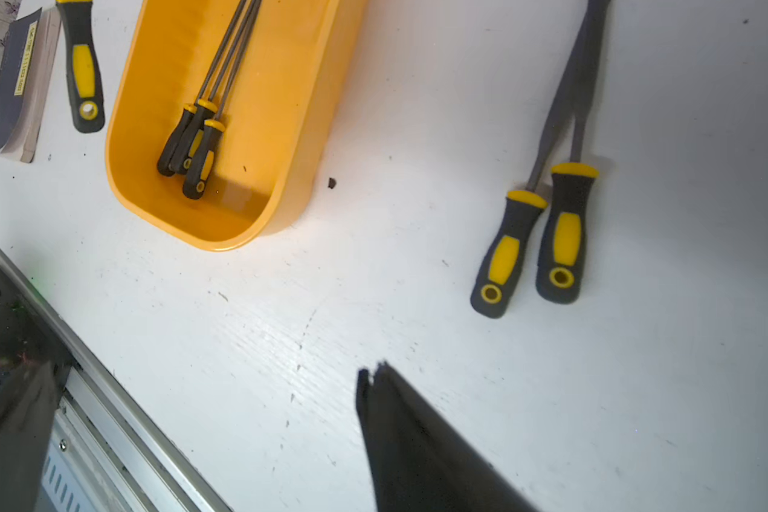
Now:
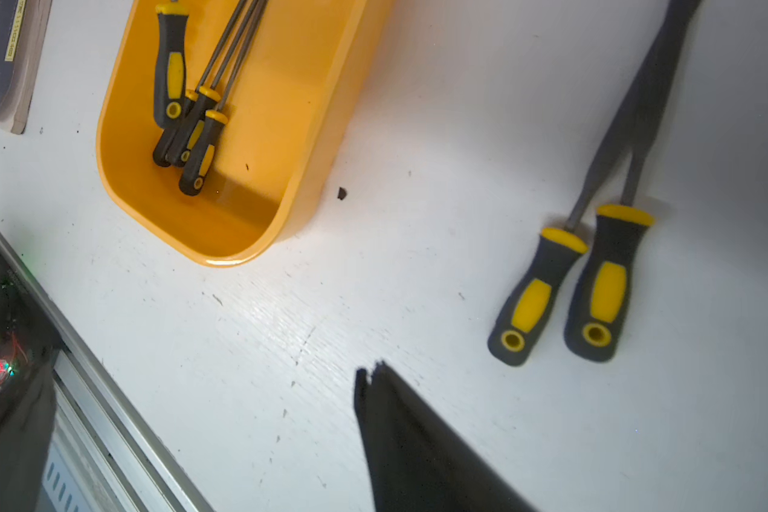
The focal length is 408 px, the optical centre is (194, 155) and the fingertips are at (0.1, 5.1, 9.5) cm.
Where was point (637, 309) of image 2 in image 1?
[594, 251]
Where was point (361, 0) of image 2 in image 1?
[333, 5]
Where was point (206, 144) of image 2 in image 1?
[206, 151]
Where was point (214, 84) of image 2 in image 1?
[211, 96]
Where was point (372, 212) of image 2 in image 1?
[360, 196]
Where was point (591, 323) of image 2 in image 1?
[555, 268]
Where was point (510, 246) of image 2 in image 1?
[482, 212]
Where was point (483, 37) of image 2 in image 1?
[442, 35]
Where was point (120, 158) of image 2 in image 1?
[126, 165]
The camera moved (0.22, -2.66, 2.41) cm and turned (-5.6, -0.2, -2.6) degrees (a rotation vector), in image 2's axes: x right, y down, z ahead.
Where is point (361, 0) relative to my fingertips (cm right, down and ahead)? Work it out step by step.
Match in image 1: (333, 5)
Lens distortion: small
With the camera's turn undone = (333, 5) rotated by (5.6, 0.2, 2.6) degrees = (348, -35)
Shift in y = -35 - 0 = -35 px
Pixels from centre = -35 - 155 = -190 px
Depth = (focal length * move down - pixels from centre * move ahead) / shift = (408 * (-2.66) - (-190) * 2.41) / (-35) = (-1085.28 - (-457.9)) / (-35) = -627.38 / (-35) = 17.9 cm
Right of the camera ≈ 7.3 cm
Down from the camera ≈ -6.3 cm
From the fingertips = (right, down, depth) - fingertips = (7.3, -6.3, 17.9) - (0.1, 5.1, 9.5) = (7.2, -11.4, 8.4) cm
Between the fingers? no
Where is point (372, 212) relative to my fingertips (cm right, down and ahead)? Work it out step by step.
Match in image 1: (360, 196)
Lens distortion: small
With the camera's turn undone = (360, 196) rotated by (5.6, 0.2, 2.6) degrees = (360, 164)
Shift in y = 164 - 212 = -48 px
Pixels from centre = 164 - 155 = 9 px
Depth = (focal length * move down - pixels from centre * move ahead) / shift = (408 * (-2.66) - 9 * 2.41) / (-48) = (-1085.28 - 21.69) / (-48) = -1106.97 / (-48) = 23.1 cm
Right of the camera ≈ 10.1 cm
Down from the camera ≈ 3.0 cm
From the fingertips = (right, down, depth) - fingertips = (10.1, 3.0, 23.1) - (0.1, 5.1, 9.5) = (10.0, -2.1, 13.6) cm
Between the fingers? no
